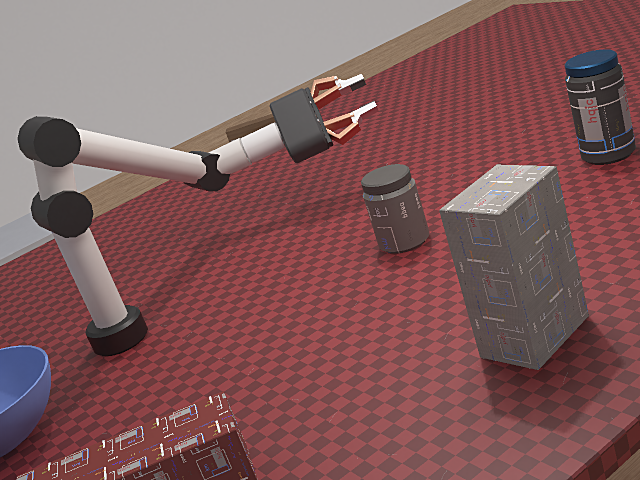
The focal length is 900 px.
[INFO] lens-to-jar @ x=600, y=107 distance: 1.172 meters
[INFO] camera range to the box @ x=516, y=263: 0.805 meters
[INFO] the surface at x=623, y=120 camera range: 1.184 meters
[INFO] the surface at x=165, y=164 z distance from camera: 1.252 meters
